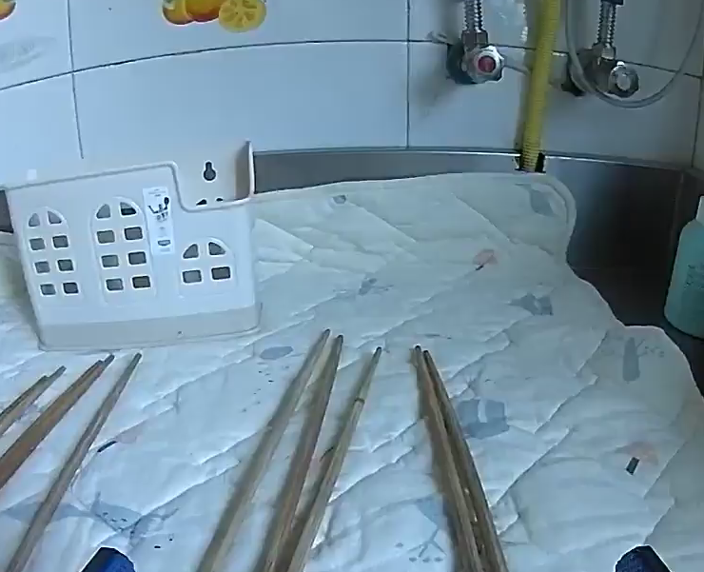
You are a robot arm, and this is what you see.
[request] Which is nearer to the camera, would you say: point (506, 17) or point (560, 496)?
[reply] point (560, 496)
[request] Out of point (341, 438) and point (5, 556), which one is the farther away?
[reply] point (341, 438)
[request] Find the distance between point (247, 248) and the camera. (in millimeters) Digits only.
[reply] 439
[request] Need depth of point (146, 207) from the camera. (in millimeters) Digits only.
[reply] 407
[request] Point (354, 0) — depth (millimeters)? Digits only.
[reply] 521
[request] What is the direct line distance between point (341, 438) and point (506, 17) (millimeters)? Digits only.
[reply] 442
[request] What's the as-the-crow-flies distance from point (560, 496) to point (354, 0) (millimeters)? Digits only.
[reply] 469
